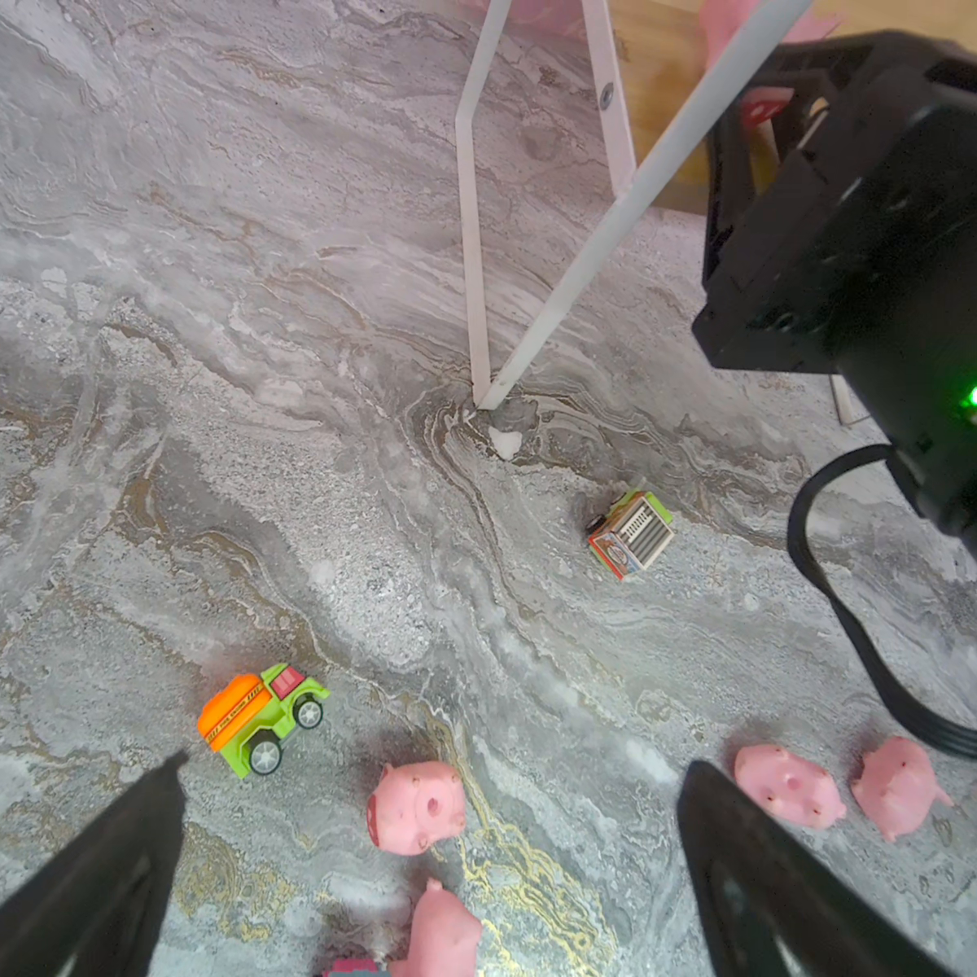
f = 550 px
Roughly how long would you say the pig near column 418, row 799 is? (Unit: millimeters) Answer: 45 mm
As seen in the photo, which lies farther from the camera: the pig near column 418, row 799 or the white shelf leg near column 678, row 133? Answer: the pig
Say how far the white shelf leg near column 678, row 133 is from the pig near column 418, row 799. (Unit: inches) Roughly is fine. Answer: 10 in
